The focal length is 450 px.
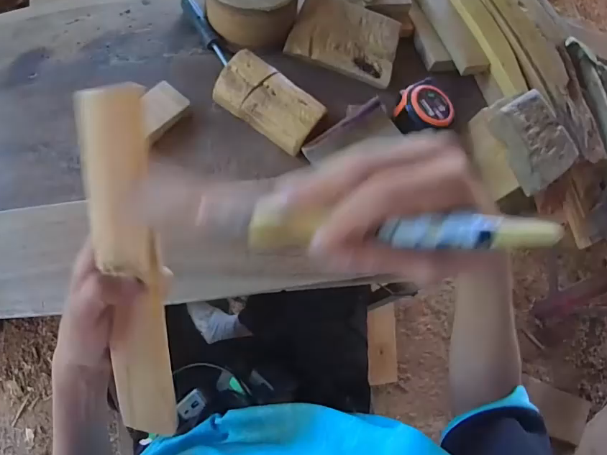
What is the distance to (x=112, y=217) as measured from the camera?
242 millimetres

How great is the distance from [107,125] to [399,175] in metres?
0.163

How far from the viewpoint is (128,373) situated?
10.81 inches

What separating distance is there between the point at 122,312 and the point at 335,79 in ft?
1.103

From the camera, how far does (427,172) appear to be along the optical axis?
18.8 cm

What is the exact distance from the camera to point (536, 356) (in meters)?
1.227

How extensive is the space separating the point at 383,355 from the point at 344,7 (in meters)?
0.896

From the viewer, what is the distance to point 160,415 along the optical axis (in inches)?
11.10

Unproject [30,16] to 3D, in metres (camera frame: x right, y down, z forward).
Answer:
(-0.340, -0.277, 0.445)

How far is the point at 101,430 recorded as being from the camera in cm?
29.6

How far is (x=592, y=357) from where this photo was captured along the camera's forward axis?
1.252 metres

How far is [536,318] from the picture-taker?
1.252 meters

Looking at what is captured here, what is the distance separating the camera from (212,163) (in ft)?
1.375

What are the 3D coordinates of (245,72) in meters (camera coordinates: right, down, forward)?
(-0.052, -0.150, 0.408)

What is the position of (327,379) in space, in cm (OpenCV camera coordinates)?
(3.3, 17.7, 50.0)

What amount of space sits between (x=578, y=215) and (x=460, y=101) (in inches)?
7.80
